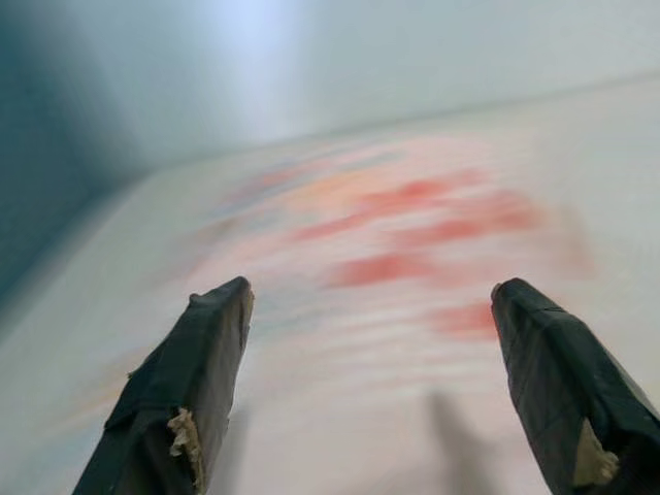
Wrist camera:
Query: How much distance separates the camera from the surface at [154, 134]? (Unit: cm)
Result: Depth: 88.1 cm.
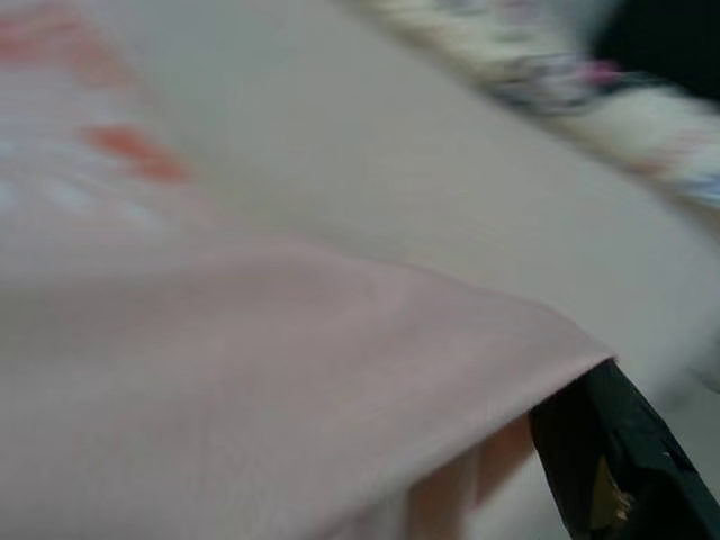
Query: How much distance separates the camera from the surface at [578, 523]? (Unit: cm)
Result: Depth: 7.4 cm.
